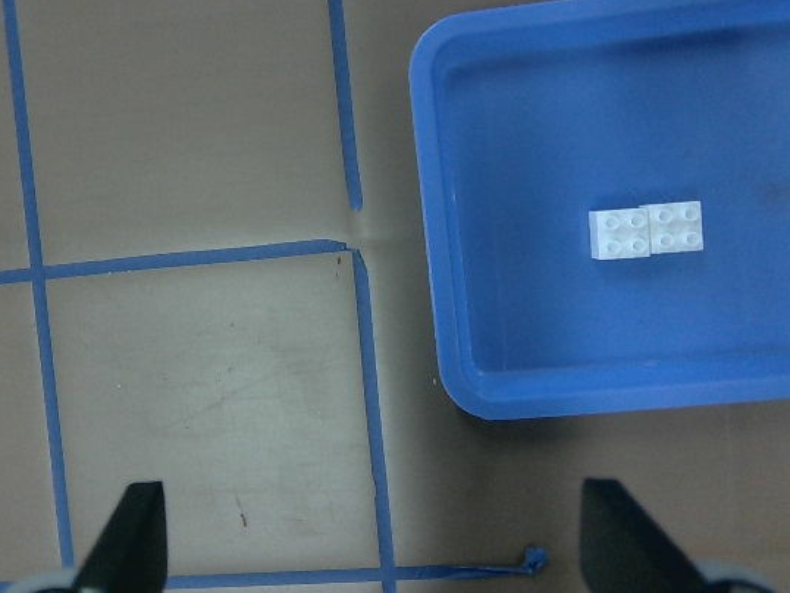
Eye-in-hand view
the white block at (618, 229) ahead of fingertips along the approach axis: 28.5 cm
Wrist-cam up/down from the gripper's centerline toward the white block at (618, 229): up
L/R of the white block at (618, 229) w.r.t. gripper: right
